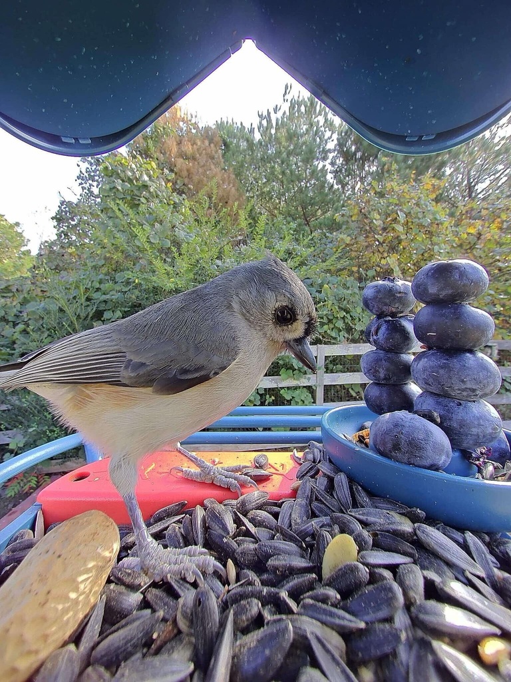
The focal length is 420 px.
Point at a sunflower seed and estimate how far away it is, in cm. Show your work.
Position in the image: (451, 621)
Edges: (410, 609), (500, 633)
Apparent size = sqrt((500 - 410)^2 + (633 - 609)^2) = 93 px
Actual size ≈ 1.4 cm
Distance = focal length * actual size / apparent size = 420 * 1.4 / 93 = 6.3 cm
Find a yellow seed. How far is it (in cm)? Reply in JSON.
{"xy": [339, 554], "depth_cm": 7.6}
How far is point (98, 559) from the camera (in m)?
0.07
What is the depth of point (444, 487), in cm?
8.1
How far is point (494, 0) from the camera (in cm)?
6.5
